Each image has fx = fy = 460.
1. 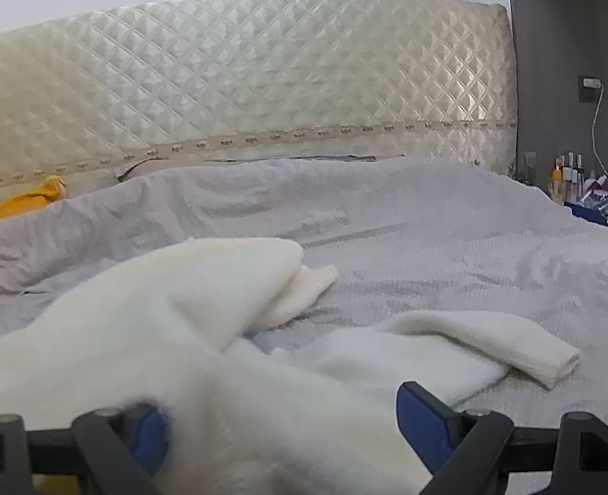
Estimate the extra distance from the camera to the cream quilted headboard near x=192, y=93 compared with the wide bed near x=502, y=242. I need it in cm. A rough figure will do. about 31 centimeters
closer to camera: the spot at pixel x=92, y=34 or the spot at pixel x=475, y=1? the spot at pixel x=92, y=34
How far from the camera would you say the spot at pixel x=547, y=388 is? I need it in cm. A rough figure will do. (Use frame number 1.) about 34 centimeters
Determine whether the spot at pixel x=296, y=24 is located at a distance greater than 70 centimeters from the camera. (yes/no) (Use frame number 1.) yes
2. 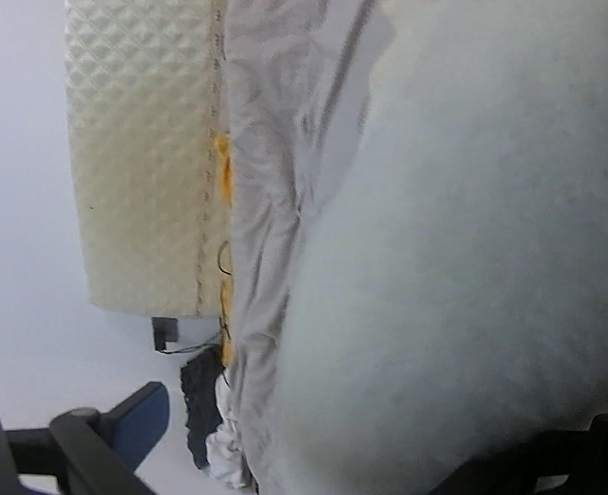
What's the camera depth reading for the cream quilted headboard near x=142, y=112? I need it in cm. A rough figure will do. about 100 centimeters
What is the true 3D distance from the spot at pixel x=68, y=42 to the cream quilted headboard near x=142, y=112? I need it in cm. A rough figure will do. about 26 centimeters
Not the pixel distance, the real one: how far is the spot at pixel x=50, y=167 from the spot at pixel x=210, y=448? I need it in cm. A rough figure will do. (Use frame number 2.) about 95 centimeters
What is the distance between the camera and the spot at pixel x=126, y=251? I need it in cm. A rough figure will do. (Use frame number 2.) about 122 centimeters
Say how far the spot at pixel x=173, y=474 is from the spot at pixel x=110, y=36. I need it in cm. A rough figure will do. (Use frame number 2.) about 134 centimeters
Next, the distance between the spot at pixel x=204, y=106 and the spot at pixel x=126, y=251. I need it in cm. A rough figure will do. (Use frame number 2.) about 47 centimeters
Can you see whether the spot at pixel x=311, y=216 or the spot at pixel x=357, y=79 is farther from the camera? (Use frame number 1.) the spot at pixel x=357, y=79
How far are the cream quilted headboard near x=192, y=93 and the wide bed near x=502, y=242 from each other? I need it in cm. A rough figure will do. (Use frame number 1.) about 73 centimeters
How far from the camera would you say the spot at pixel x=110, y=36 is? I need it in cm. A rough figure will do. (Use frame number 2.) about 90 centimeters
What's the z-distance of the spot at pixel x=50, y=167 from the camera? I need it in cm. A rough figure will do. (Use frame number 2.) about 113 centimeters
